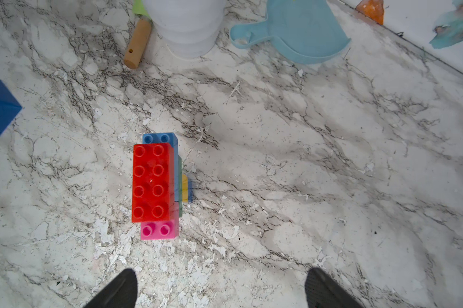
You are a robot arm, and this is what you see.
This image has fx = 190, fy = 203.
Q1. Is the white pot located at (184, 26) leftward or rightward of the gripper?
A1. left

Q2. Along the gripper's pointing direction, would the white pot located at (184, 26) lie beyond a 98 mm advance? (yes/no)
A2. yes

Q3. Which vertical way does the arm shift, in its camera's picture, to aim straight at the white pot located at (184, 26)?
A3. up

